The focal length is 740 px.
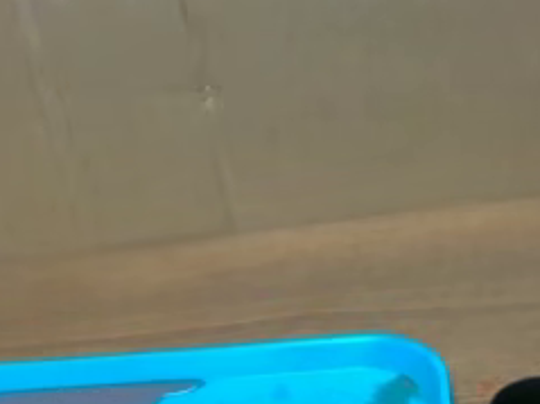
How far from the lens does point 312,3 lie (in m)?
0.584

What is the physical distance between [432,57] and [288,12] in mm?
119

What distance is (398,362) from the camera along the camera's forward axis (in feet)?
1.363

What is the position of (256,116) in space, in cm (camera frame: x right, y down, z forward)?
(-1.2, -7.1, 62.4)

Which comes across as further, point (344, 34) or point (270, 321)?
point (344, 34)

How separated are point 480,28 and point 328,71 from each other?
0.392 feet

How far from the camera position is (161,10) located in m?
0.605

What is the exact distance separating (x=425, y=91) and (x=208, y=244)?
22.4 cm

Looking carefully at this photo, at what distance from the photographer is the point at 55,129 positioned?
658mm

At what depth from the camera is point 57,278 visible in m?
0.644

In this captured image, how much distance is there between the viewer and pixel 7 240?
2.323 ft

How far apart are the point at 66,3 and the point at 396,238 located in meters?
0.333

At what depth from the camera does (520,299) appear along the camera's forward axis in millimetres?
465

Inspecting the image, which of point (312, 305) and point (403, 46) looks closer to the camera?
point (312, 305)

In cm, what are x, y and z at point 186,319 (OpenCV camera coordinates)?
(-6.1, 8.6, 53.0)

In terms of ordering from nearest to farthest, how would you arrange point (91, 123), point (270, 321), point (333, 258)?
point (270, 321) < point (333, 258) < point (91, 123)

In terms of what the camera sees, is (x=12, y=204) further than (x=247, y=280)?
Yes

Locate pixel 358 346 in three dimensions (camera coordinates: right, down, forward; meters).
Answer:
(0.052, 0.085, 0.428)

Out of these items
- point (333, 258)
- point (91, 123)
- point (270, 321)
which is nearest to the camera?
point (270, 321)

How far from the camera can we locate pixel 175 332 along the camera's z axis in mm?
515

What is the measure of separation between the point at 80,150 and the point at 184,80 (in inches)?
4.71

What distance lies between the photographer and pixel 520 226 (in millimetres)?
560

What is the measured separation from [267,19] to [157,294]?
236mm
